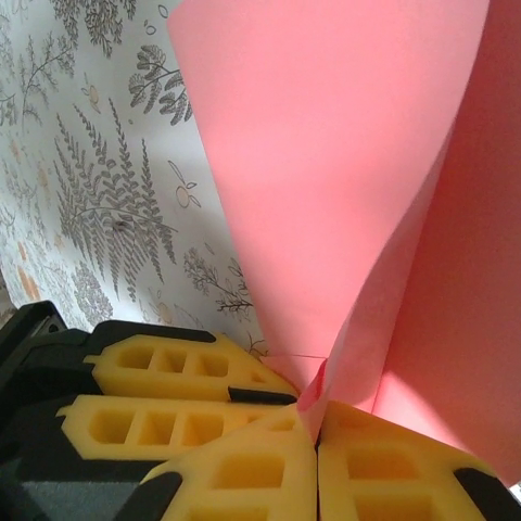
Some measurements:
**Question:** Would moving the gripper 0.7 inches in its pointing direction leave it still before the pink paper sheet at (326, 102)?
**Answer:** yes

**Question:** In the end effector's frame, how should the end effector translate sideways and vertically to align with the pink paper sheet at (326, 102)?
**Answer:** right: 0.1 inches; up: 2.5 inches

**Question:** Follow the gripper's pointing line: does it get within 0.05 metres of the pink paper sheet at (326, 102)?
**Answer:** no

